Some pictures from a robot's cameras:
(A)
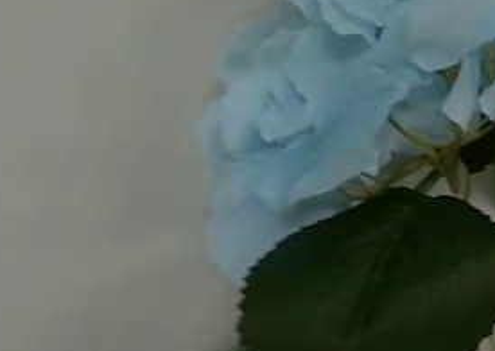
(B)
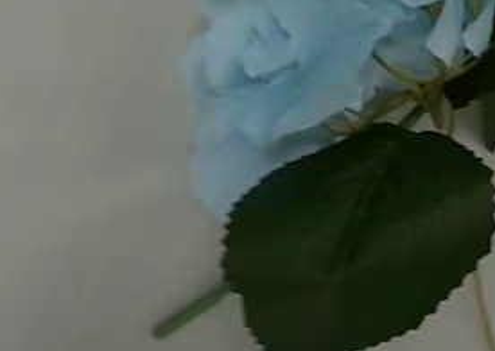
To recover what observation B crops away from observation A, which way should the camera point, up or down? Up.
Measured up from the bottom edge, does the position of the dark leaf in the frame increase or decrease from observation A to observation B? Increase.
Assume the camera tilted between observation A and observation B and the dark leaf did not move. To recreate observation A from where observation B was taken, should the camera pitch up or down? Up.
